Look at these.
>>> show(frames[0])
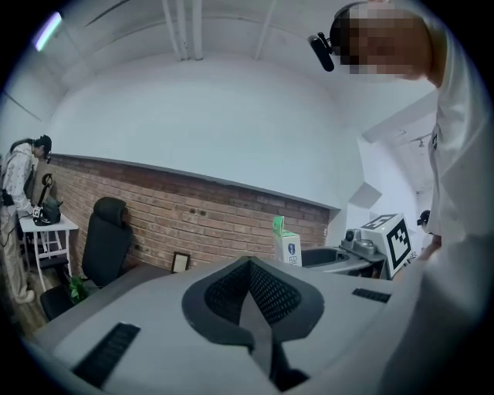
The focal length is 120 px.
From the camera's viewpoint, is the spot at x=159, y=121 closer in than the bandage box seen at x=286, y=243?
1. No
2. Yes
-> 1
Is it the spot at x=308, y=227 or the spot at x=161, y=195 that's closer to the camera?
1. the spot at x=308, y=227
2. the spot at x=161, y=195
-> 2
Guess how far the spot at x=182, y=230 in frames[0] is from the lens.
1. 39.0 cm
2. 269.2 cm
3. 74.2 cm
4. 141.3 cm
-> 3
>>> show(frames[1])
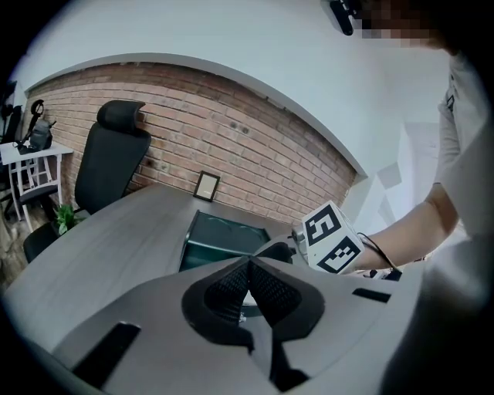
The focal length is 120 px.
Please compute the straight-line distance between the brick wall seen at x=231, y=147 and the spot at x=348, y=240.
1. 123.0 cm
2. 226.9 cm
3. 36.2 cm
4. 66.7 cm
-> 4
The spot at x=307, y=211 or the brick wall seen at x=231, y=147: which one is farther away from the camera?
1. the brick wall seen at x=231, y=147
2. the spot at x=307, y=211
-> 2
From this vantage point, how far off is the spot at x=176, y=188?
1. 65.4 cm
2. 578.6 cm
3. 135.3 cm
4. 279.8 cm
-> 1
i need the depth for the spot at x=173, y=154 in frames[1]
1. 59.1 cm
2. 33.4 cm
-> 1
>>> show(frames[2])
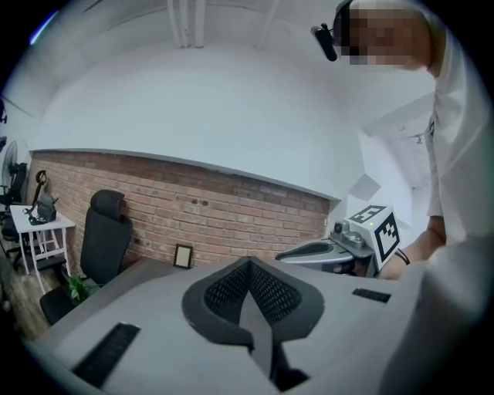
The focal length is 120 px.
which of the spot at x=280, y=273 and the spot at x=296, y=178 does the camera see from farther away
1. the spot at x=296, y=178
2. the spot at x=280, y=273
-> 1
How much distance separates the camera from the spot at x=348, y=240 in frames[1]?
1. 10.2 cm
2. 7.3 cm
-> 1
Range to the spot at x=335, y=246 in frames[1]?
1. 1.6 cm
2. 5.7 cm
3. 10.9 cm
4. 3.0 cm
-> 3
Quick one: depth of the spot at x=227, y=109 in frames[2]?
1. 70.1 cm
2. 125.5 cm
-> 1
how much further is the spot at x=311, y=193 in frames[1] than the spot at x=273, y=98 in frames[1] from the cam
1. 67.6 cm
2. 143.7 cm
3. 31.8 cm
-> 3
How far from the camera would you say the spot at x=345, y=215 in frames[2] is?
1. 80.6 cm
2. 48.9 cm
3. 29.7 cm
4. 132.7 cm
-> 1
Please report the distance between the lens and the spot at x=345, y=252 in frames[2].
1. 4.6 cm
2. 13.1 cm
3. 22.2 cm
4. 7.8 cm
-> 2
